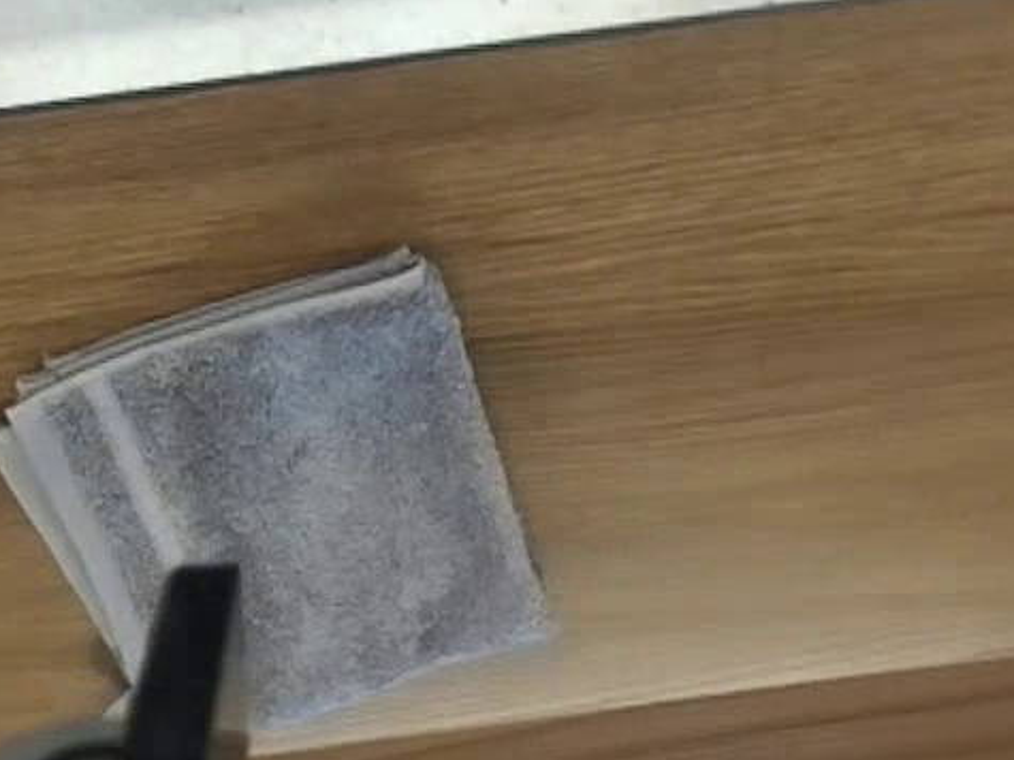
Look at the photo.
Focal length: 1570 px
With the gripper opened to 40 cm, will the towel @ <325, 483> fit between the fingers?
yep

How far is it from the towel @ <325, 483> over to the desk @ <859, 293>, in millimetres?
approximately 215 mm

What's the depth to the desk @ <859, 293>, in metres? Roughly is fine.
approximately 0.59 m

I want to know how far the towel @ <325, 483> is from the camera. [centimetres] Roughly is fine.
approximately 58 cm

